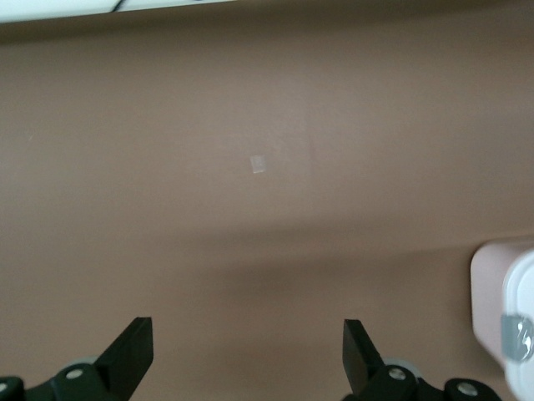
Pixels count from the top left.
Question: Which way is the lid from the fingertips, left or right, and how far in mm?
Answer: right by 343 millimetres

Question: Would the gripper still be short of the lid after advancing 200 millimetres in the direction it points?
Answer: yes

